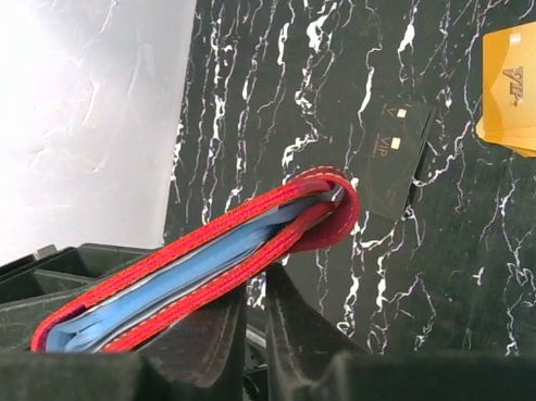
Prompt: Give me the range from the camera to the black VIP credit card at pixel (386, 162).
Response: 0.486 meters

